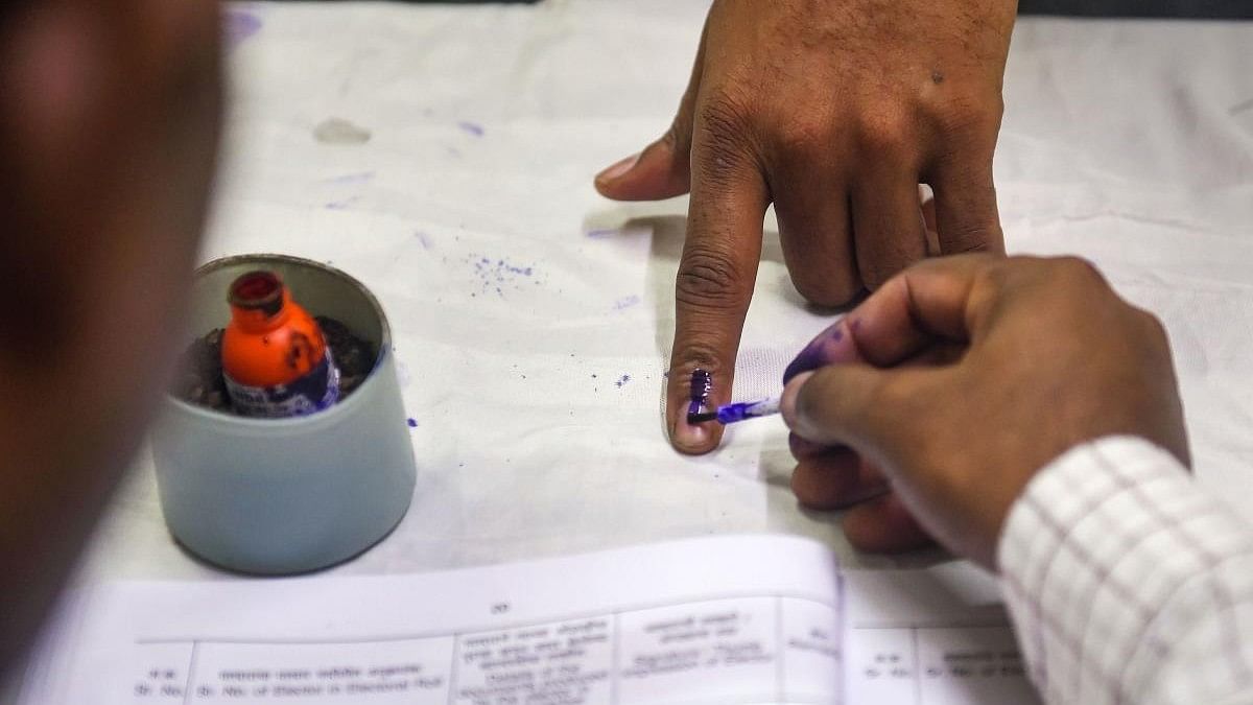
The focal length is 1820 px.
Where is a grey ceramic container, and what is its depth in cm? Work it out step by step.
Position in the image: (287, 457)
Endpoints: (264, 573), (320, 265)
Size in the image = sqrt((320 - 264)^2 + (573 - 265)^2) = 313 px
Real size ≈ 8.4 cm
Depth = focal length * real size / size in the image = 1820 * 8.4 / 313 = 48.8 cm
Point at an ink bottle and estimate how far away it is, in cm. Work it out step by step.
Position in the image: (275, 351)
Endpoints: (243, 275), (300, 416)
Size in the image = sqrt((300 - 243)^2 + (416 - 275)^2) = 152 px
Real size ≈ 3.9 cm
Depth = focal length * real size / size in the image = 1820 * 3.9 / 152 = 46.7 cm
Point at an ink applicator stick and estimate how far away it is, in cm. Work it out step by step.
Position in the image: (726, 409)
Endpoints: (691, 398), (777, 413)
Size in the image = sqrt((777 - 691)^2 + (413 - 398)^2) = 87 px
Real size ≈ 2.5 cm
Depth = focal length * real size / size in the image = 1820 * 2.5 / 87 = 52.3 cm
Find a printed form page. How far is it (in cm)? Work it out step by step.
Position in the image: (475, 631)
Endpoints: (37, 662), (838, 618)
Size in the image = sqrt((838 - 37)^2 + (662 - 618)^2) = 802 px
Real size ≈ 21.2 cm
Depth = focal length * real size / size in the image = 1820 * 21.2 / 802 = 48.1 cm
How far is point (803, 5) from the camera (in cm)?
55.9
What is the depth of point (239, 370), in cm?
47.2
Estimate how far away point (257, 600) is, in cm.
49.2
